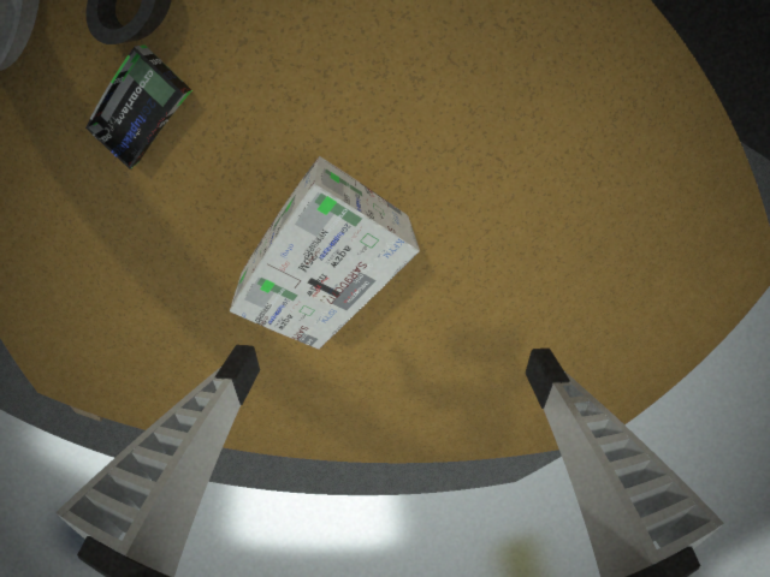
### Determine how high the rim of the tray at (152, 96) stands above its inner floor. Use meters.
0.01 metres

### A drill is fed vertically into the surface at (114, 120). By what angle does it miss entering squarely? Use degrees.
0°

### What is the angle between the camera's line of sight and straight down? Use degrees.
43°

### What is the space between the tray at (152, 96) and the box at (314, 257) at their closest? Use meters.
0.09 metres

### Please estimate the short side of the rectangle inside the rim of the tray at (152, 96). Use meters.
0.04 metres

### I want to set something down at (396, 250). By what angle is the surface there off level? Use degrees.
0°

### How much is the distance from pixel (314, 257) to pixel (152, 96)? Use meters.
0.15 metres

